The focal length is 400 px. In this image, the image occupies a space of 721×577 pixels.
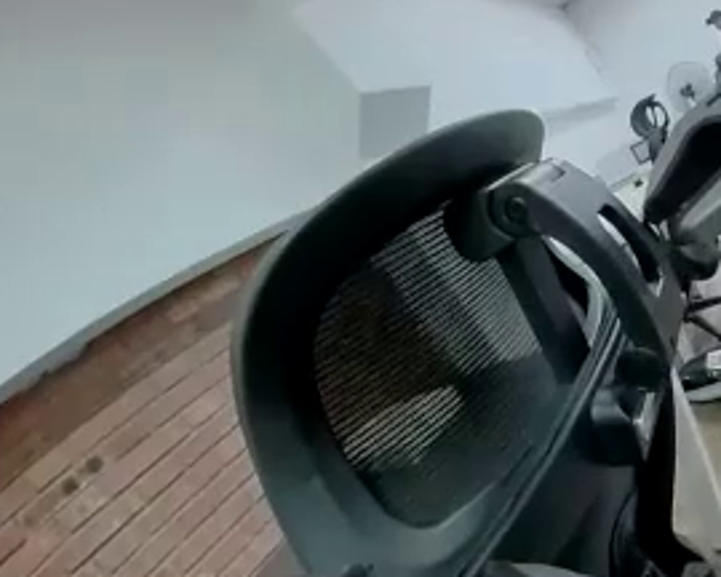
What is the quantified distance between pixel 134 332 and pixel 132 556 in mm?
536

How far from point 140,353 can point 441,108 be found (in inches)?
67.66

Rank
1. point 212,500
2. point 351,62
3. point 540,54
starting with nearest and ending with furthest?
point 212,500 < point 351,62 < point 540,54

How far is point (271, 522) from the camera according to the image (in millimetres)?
942

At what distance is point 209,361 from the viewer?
3.441ft

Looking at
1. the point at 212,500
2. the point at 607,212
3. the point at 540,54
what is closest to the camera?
the point at 607,212

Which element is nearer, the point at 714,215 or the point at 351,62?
the point at 714,215

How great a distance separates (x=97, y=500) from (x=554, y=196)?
3.448 feet

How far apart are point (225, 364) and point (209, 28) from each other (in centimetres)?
116.6

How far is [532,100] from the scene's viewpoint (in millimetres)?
2741

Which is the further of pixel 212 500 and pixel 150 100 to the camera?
pixel 150 100

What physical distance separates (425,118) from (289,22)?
61.1 cm

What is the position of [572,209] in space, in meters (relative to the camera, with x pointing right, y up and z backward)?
(0.096, 0.039, -0.172)

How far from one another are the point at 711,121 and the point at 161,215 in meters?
1.08

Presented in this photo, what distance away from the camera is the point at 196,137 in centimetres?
114.4

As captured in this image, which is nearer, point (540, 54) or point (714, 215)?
point (714, 215)

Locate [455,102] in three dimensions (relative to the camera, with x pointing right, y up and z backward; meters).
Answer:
(0.471, 0.992, -2.047)

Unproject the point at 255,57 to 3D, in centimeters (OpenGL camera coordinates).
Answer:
(-38.2, 81.5, -137.4)

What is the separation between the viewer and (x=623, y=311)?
0.16 meters

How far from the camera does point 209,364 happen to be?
1.05 m

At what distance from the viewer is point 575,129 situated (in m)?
3.42

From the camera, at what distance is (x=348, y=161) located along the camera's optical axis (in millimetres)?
1421

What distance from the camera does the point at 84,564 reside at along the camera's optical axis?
0.70 meters
